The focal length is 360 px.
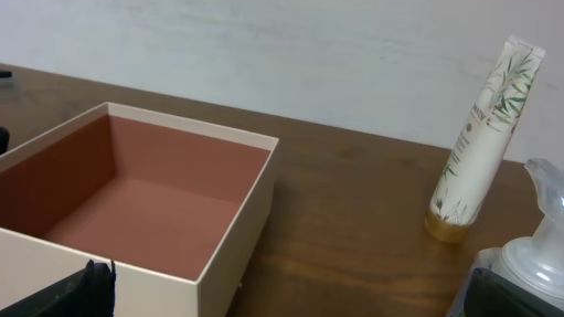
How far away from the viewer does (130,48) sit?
24.35 inches

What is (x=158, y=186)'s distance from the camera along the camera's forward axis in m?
0.407

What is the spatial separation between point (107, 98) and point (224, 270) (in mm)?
473

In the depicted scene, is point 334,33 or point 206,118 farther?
point 206,118

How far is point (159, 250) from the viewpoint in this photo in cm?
32.5

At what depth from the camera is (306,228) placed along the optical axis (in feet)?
1.238

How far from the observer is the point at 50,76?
0.660 metres

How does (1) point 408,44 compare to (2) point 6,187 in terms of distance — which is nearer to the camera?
(2) point 6,187

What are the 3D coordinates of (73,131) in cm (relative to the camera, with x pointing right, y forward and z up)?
(-19.4, 33.5, 2.5)

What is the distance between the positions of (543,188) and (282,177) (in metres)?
0.306

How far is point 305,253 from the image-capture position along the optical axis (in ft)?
1.130

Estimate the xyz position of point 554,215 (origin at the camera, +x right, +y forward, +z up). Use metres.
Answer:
(0.132, 0.169, -0.028)

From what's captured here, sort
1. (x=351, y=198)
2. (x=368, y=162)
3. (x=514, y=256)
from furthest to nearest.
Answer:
1. (x=368, y=162)
2. (x=351, y=198)
3. (x=514, y=256)

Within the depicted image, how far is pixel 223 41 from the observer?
1.900 feet

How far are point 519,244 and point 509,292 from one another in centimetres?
14.3

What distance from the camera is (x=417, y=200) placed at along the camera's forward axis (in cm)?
44.3

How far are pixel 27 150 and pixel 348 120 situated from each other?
0.445 meters
